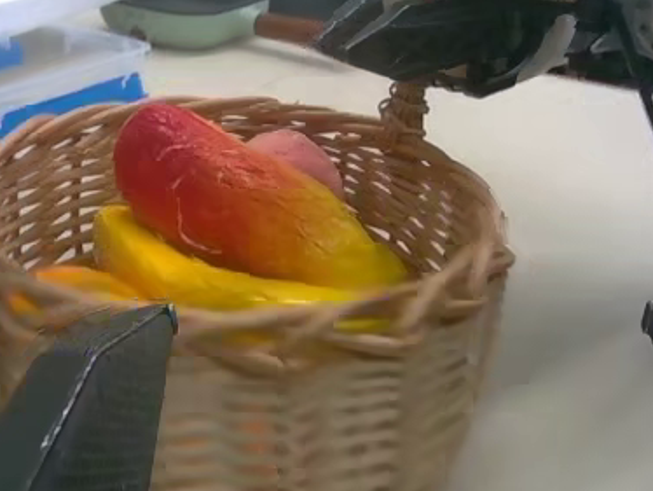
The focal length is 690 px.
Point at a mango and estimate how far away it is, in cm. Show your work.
Location: (222, 201)
Endpoints: (227, 268), (285, 162)
Size in pixels = √((285 - 227)² + (268 - 162)²) = 121 px
Actual size ≈ 4.4 cm
Distance from the camera = focal length × actual size / size in pixels = 690 × 4.4 / 121 = 25.1 cm
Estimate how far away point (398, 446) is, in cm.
19.3
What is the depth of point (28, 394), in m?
0.069
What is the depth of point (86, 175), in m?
0.285
